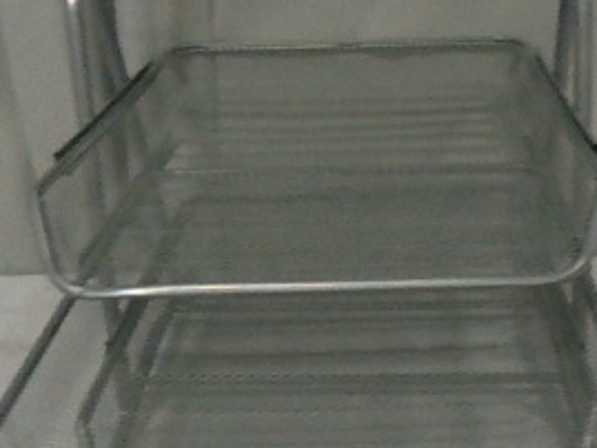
Q1. Tell me how far into the scene the point at (x=582, y=218) sits, measured from the camera. A rough figure will do.
A1. 38 cm

Q2. How far back from the lens is the point at (x=105, y=282)? A rough figure will do.
A2. 41 cm

Q3. depth of the point at (x=103, y=404)
A rough figure will do.
A3. 52 cm

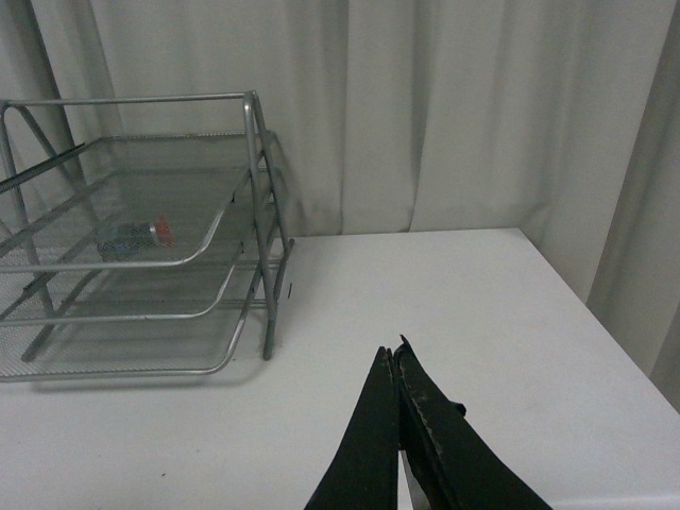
Q4. Tell me how far into the scene the point at (x=85, y=16) sits, measured from the camera. A rough figure will do.
A4. 54 cm

Q5. How far back from the lens is the point at (x=477, y=283)? A rough figure will do.
A5. 60 cm

Q6. depth of the point at (x=485, y=158)
A rough figure will do.
A6. 67 cm

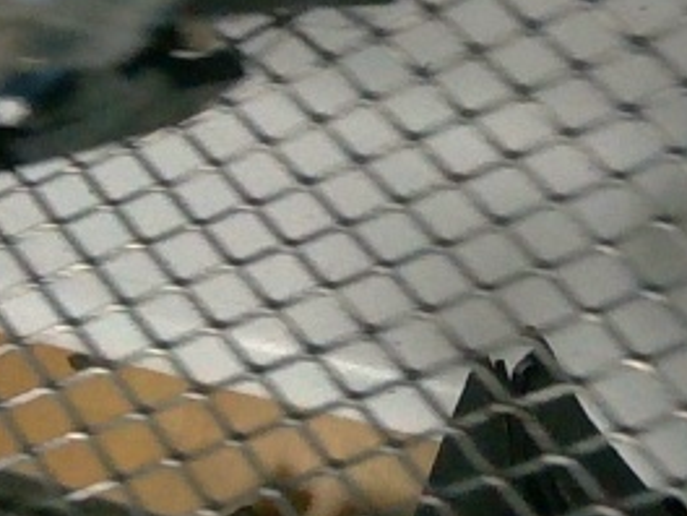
Q7. Tell me how far into the scene the point at (x=654, y=19) sits, measured from the camera. A rough figure will do.
A7. 14 cm

Q8. How far back from the lens is the point at (x=631, y=22)? A rough figure will do.
A8. 14 cm

Q9. depth of the point at (x=469, y=37)
A rough figure will do.
A9. 15 cm

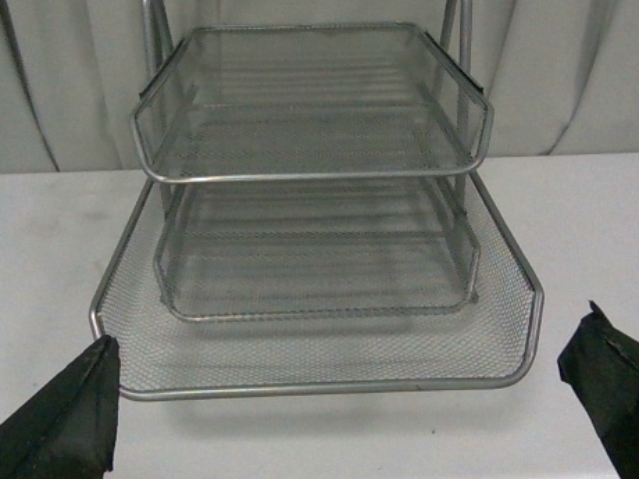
Q10. Tell me how far into the scene the point at (x=139, y=467) sits, measured from the camera. A rough figure will do.
A10. 37 cm

Q11. How far back from the lens is the point at (x=477, y=182)? A rough figure will do.
A11. 44 cm

Q12. depth of the point at (x=186, y=147)
A rough figure will do.
A12. 53 cm

